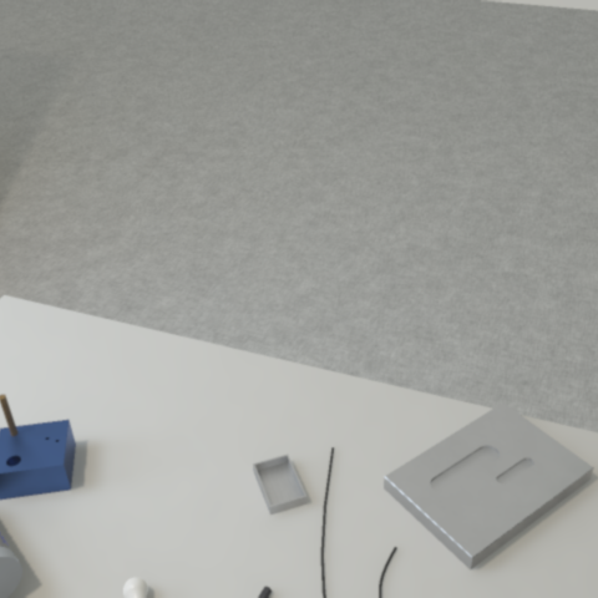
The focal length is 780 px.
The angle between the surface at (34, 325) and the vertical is 90°.
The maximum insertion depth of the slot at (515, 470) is 0.004 m.
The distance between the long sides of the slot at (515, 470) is 0.013 m.
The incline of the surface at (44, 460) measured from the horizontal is 1°.
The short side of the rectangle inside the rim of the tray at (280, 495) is 0.037 m.
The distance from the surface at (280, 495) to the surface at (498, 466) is 0.240 m.
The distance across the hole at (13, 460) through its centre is 0.016 m.
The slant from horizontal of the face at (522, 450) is 0°.
